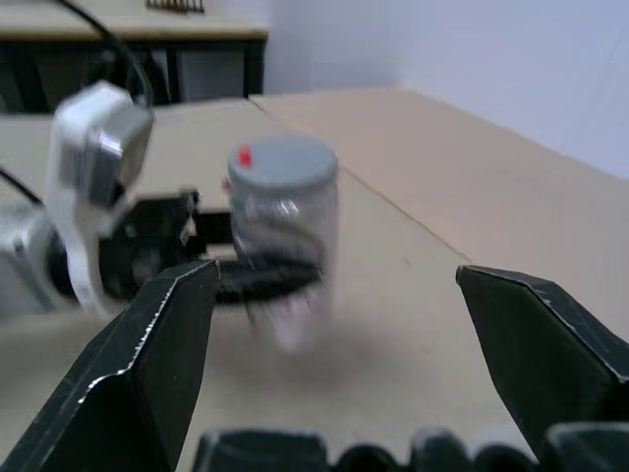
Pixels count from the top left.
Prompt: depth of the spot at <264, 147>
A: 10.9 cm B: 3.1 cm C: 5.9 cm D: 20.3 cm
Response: D

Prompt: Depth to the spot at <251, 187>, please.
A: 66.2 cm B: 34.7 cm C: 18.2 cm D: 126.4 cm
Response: C

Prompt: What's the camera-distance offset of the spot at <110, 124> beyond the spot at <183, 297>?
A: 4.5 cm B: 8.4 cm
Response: B

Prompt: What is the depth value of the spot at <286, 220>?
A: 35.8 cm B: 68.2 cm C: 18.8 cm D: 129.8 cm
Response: C

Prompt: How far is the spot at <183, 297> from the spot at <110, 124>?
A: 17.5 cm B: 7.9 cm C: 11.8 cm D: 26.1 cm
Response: C

